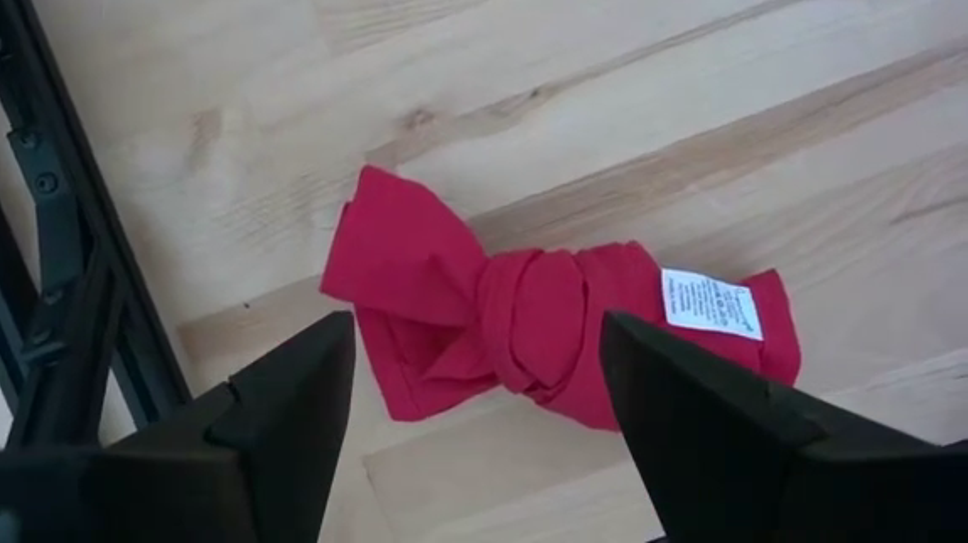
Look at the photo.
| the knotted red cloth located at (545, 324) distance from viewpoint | 0.221 meters. |
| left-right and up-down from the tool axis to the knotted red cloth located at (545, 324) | Right: 0.035 meters, down: 0.050 meters. |
